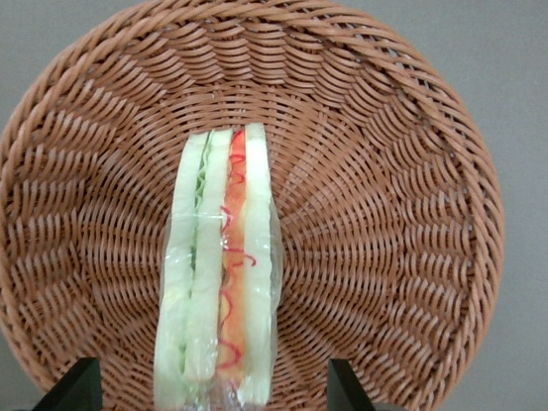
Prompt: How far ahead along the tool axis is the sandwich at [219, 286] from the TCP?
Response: I'd say 6 mm.

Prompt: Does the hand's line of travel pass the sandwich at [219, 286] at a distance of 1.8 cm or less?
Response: No

